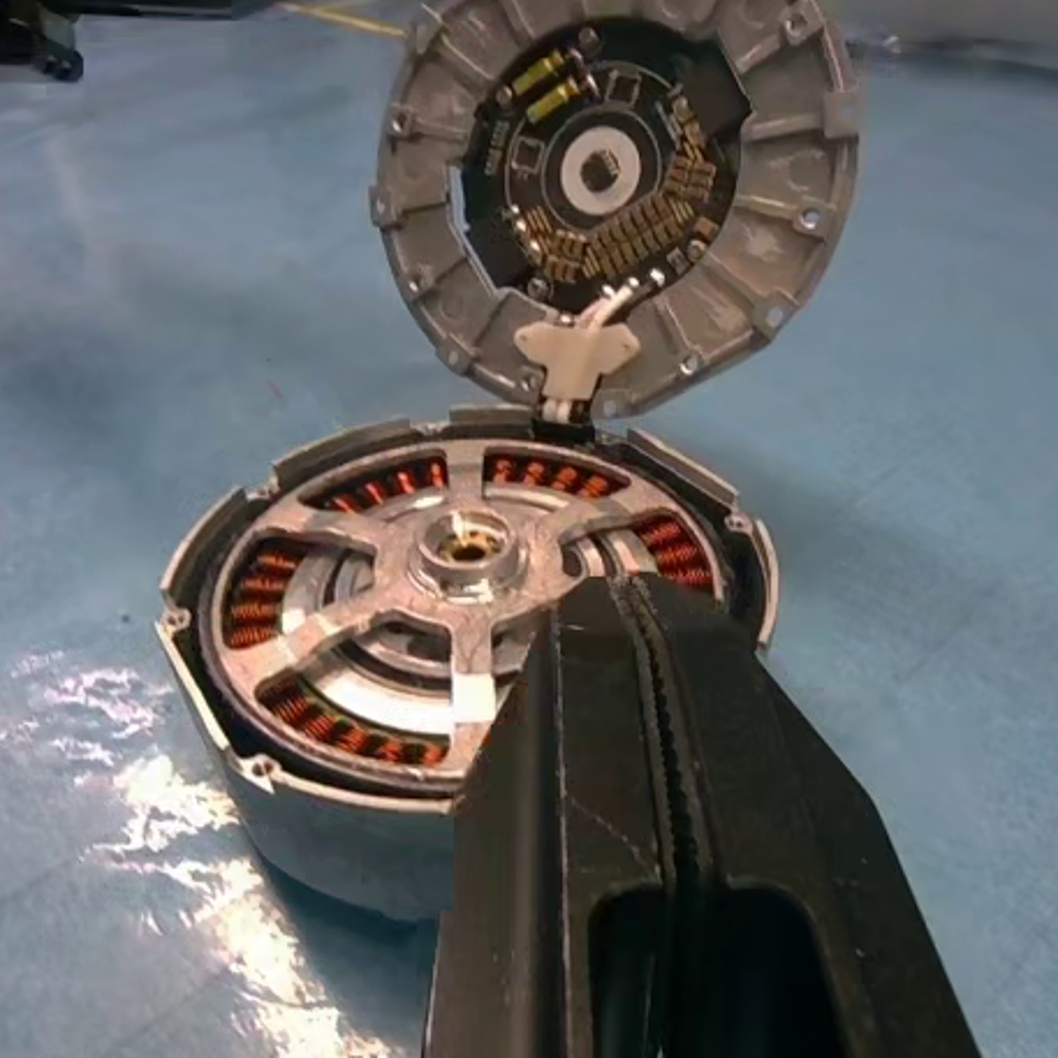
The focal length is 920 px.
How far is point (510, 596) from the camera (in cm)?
14.6
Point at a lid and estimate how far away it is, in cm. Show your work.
Location: (612, 190)
Opposite edges: (376, 182), (853, 182)
Apparent size = 853 - 376 = 477 px
Actual size: about 9.6 cm
Distance = focal length * actual size / apparent size = 920 * 9.6 / 477 = 18.5 cm
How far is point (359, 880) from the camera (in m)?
0.126
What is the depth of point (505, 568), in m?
0.148
